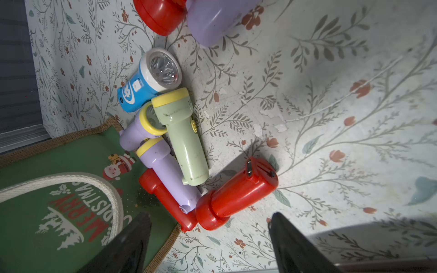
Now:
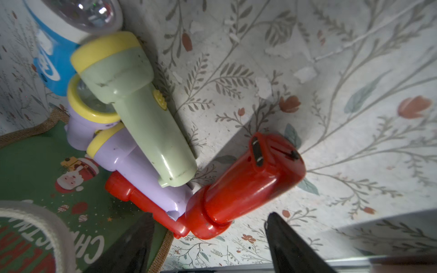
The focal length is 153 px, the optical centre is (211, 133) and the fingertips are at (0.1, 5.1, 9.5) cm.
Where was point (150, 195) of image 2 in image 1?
[171, 190]
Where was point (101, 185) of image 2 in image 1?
[132, 179]
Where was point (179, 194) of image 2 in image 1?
[192, 194]
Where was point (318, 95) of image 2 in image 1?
[288, 140]
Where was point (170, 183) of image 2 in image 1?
[190, 182]
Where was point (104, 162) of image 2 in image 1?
[146, 160]
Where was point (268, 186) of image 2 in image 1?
[253, 190]
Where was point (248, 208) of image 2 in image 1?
[241, 206]
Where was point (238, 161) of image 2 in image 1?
[237, 173]
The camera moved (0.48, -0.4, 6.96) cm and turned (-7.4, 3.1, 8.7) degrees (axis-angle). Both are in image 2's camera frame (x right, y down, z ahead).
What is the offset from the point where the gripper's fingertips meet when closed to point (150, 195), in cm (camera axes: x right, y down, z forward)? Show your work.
In image 1: (171, 190)
Lens distortion: small
With the camera's turn undone = (171, 190) rotated by (7.4, -3.1, -8.7) degrees = (171, 175)
Parallax in x = 171 − 150 = 21 px
Pixels from centre = 171 − 211 = -40 px
Depth = (focal length × move right − pixels from centre × move ahead) ÷ parallax = (153 × 0.48 − (-40) × 6.96) ÷ 21 = (73.44 − (-278.4)) ÷ 21 = 351.84 ÷ 21 = 16.8 cm
Right of the camera ≈ -6.6 cm
Down from the camera ≈ 6.2 cm
From the fingertips = (right, down, depth) − fingertips = (-6.6, 6.2, 16.8) − (0.1, 5.1, 9.5) = (-6.7, 1.1, 7.3) cm
Between the fingers? no
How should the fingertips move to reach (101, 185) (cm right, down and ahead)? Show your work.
In image 1: (132, 179)
Lens distortion: small, but non-square pixels can throw off triangulation
Depth ≈ 22.0 cm
Right of the camera ≈ -15.7 cm
Down from the camera ≈ 6.9 cm
From the fingertips = (right, down, depth) − fingertips = (-15.7, 6.9, 22.0) − (0.1, 5.1, 9.5) = (-15.8, 1.8, 12.5) cm
Between the fingers? no
